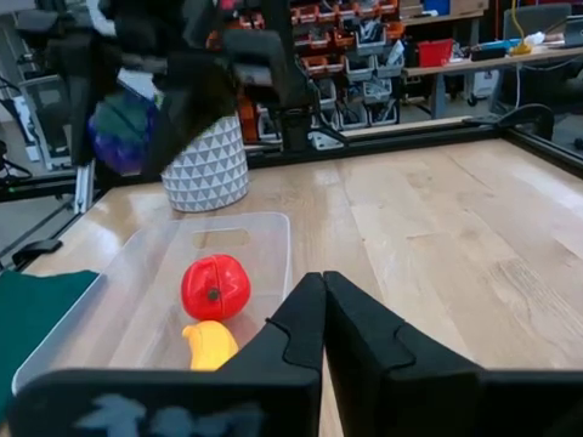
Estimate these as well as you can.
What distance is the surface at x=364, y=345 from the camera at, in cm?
Looks like 7cm.
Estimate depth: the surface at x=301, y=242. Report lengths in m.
Looks like 0.46m.
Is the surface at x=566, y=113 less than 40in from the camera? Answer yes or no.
No.
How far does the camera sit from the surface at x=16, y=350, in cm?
It's about 33cm away.
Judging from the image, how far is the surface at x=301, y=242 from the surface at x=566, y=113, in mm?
About 2937mm, straight-line.
